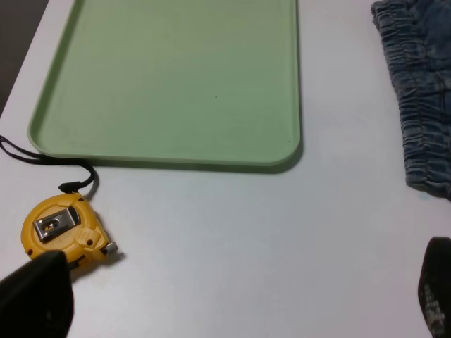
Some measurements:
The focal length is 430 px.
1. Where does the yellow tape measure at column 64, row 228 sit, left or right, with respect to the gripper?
The yellow tape measure at column 64, row 228? left.
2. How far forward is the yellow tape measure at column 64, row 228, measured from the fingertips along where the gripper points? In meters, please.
The yellow tape measure at column 64, row 228 is 0.205 meters ahead.
